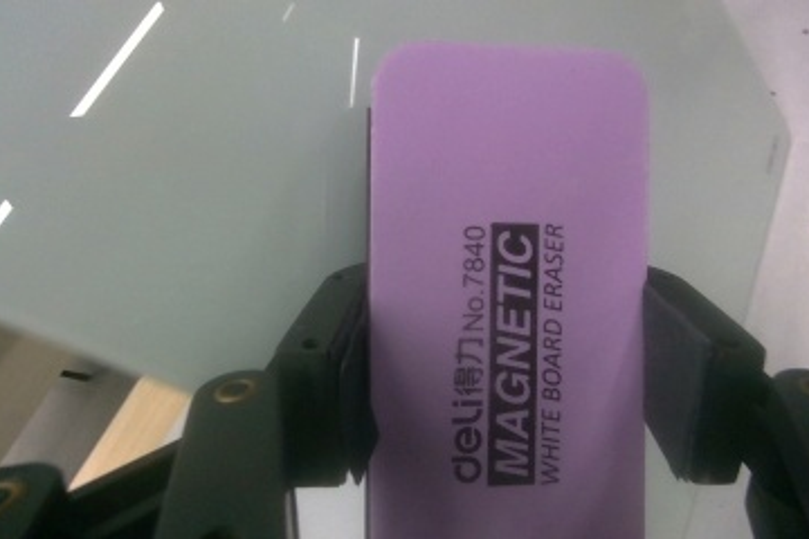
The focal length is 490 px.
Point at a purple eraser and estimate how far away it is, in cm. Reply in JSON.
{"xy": [508, 232], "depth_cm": 8.7}
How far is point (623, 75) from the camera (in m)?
0.090
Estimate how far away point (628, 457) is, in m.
0.087
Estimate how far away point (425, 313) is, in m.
0.085
